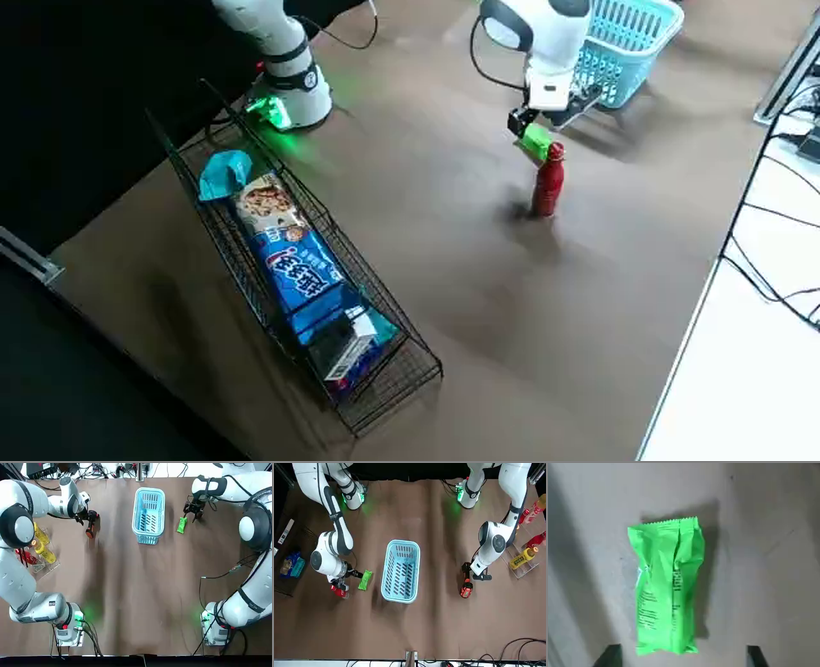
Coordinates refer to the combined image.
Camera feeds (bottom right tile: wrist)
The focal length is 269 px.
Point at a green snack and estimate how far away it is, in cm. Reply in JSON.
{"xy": [666, 585], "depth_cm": 19.8}
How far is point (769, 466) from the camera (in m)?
0.19
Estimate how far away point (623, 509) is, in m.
0.22
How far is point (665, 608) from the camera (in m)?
0.20
